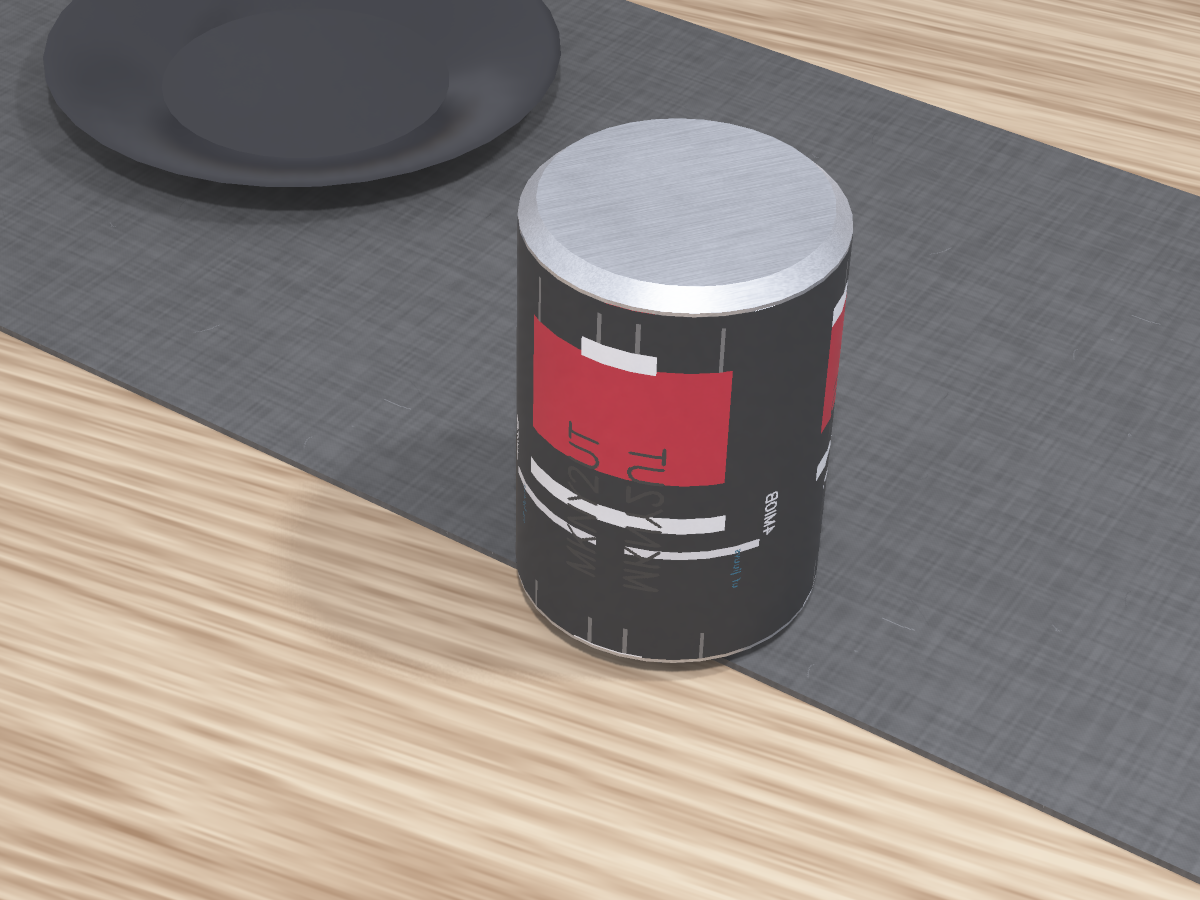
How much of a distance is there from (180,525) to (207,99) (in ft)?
0.635

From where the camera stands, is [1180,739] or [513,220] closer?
[1180,739]

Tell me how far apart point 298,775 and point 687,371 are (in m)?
0.130

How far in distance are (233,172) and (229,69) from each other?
77mm

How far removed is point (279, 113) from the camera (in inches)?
30.24

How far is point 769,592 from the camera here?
0.583 meters

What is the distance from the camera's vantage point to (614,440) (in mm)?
547

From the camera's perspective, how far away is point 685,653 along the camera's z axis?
585 mm

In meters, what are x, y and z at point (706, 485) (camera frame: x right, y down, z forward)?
(0.024, 0.008, 0.552)

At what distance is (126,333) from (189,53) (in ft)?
0.470

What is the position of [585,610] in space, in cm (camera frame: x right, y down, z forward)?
(-0.3, 3.8, 58.4)

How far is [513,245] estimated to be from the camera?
2.374ft

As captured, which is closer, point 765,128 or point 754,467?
point 754,467

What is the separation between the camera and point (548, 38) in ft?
2.567

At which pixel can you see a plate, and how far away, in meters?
(299,82), 0.782 meters

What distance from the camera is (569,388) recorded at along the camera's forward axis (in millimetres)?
546

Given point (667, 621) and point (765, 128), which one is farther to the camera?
point (765, 128)

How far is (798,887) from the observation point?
0.542 metres
